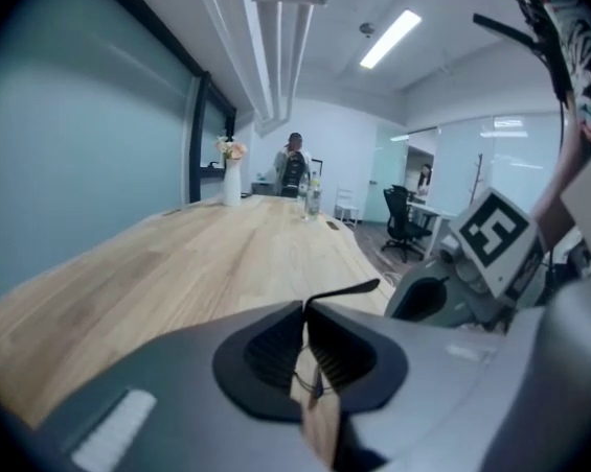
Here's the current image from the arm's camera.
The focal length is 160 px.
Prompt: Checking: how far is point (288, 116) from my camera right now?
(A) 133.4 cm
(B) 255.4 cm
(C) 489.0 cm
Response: B

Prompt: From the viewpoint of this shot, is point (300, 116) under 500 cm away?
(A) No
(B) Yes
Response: B

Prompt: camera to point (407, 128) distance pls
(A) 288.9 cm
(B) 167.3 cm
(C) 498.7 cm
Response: A

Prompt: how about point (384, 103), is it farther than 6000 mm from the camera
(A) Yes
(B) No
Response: B

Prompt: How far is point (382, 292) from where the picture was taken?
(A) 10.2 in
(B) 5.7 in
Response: A

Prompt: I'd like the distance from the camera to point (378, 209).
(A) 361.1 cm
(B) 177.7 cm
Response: A

